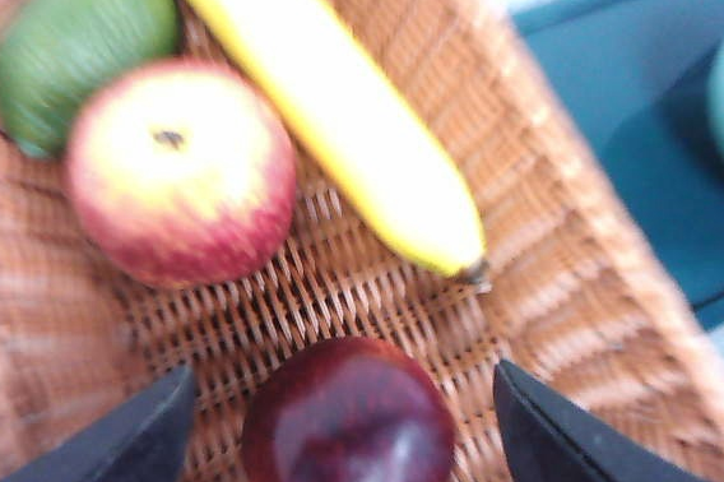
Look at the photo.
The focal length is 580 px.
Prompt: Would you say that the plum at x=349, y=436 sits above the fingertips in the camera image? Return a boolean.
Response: false

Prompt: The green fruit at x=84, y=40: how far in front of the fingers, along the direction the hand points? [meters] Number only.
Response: 0.103

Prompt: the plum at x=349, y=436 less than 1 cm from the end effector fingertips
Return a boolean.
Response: false

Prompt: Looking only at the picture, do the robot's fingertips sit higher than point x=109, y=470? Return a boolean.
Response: true

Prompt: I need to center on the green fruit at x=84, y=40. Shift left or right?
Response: left

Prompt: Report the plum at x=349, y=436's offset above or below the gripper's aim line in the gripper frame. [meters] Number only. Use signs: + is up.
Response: -0.028

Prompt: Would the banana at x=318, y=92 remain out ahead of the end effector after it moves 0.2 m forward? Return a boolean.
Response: false

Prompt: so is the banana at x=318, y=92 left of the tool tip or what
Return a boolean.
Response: true

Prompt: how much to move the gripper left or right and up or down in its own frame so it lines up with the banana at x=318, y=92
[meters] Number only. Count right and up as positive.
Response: -0.011, 0.048

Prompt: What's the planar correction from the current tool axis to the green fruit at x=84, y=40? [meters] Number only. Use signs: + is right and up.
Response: -0.090, 0.066

